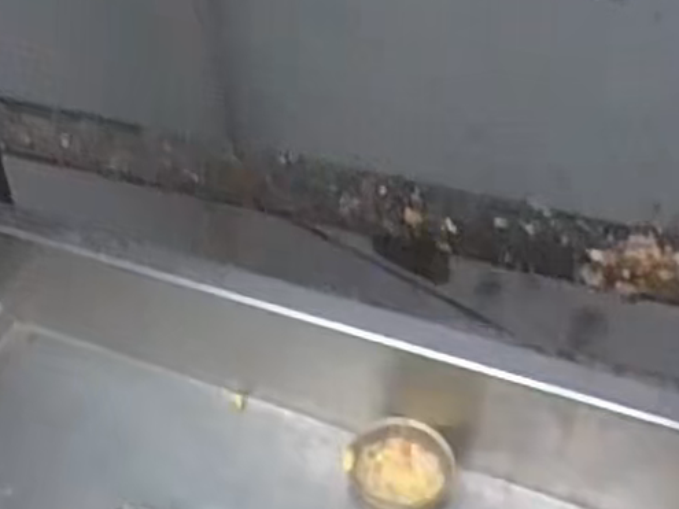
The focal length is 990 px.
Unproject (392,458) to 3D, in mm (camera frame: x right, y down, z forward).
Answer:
(38, 148, 724)

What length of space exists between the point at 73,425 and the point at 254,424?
0.469ft

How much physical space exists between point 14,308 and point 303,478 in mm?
300

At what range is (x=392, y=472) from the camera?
2.357 feet

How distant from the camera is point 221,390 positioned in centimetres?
79.6

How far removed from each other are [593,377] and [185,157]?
33.3 centimetres

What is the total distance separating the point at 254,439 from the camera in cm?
76.4

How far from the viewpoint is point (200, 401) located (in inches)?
31.03

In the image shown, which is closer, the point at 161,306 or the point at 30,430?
the point at 30,430

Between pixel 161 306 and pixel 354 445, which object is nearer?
pixel 354 445

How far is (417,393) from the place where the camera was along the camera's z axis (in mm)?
759

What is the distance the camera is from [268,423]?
0.773 metres

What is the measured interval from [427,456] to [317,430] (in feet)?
0.298

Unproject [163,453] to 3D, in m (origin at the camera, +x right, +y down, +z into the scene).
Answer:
(-0.135, 0.153, 0.750)

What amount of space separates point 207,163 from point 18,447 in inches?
10.44

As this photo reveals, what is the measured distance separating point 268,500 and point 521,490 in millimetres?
184

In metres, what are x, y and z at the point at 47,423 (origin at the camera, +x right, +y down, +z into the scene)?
(-0.231, 0.133, 0.761)

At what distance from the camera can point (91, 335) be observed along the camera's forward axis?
84.6 centimetres

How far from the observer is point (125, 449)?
0.751m

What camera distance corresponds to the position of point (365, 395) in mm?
763
